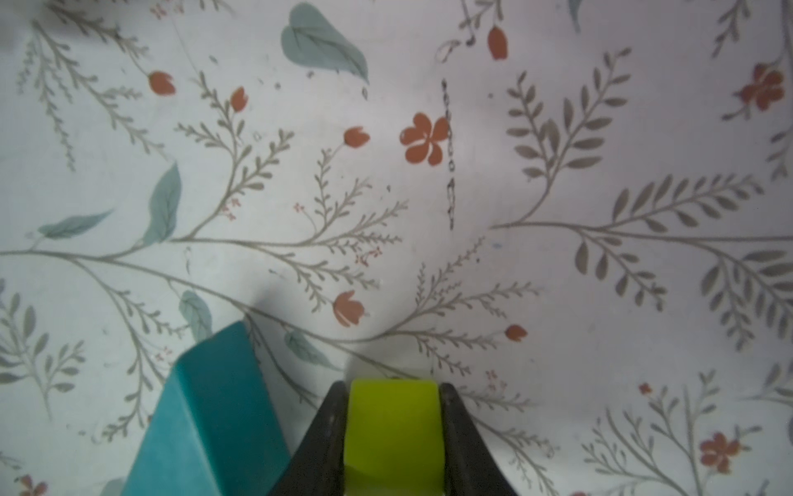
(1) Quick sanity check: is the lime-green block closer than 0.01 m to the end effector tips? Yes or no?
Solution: no
